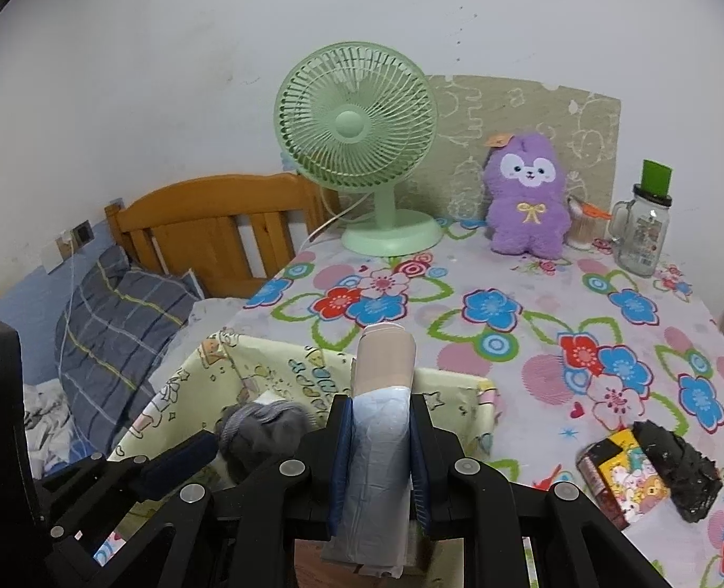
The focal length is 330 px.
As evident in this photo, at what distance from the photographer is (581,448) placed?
0.197 metres

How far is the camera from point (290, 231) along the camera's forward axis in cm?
76.4

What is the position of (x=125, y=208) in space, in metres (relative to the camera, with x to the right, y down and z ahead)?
(-0.855, -0.328, 0.925)

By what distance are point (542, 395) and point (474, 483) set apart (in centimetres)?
23.3

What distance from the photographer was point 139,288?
822 millimetres

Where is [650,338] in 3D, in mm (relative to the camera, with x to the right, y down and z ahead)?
(349, 44, 277)

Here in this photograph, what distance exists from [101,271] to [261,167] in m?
0.744

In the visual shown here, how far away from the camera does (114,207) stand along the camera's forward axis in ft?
3.057

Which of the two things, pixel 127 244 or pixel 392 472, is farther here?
pixel 127 244

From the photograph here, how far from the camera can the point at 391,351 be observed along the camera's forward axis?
12.4 centimetres

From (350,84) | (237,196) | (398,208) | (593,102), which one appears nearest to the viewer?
(350,84)

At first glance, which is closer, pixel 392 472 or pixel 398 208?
pixel 392 472

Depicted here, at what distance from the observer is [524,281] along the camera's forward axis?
15.96 inches

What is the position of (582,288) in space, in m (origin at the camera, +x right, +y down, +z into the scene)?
(0.303, -0.014, 0.377)

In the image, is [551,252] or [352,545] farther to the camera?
[551,252]

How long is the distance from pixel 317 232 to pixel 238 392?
518 millimetres

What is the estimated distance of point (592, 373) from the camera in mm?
257

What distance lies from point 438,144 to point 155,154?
79.9 centimetres

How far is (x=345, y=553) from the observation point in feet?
0.246

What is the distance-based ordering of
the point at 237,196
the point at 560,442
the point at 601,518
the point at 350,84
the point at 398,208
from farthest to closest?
the point at 237,196, the point at 398,208, the point at 350,84, the point at 560,442, the point at 601,518

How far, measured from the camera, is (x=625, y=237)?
0.389 meters

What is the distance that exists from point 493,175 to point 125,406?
0.923 m

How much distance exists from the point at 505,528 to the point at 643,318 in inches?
16.73
